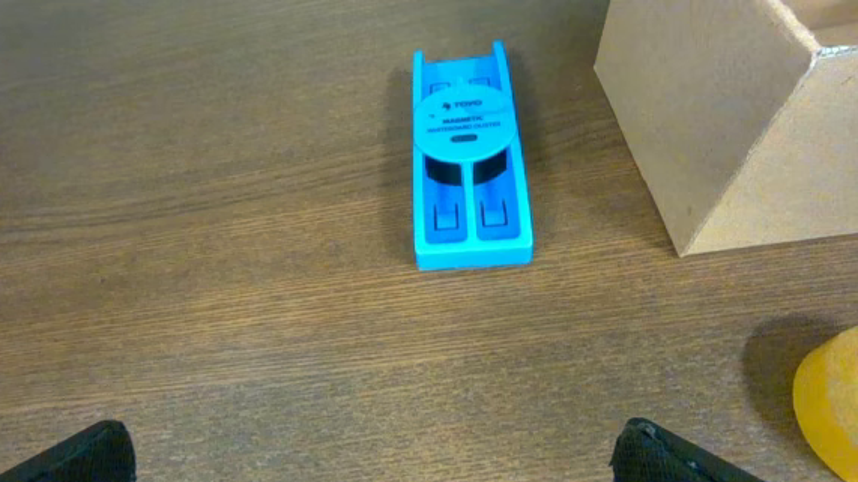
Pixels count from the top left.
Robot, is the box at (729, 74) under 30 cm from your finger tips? yes
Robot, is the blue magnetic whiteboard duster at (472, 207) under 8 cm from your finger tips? no
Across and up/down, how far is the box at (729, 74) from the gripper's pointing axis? 12.1 cm to the right, then 6.0 cm up
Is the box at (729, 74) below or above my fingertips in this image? above
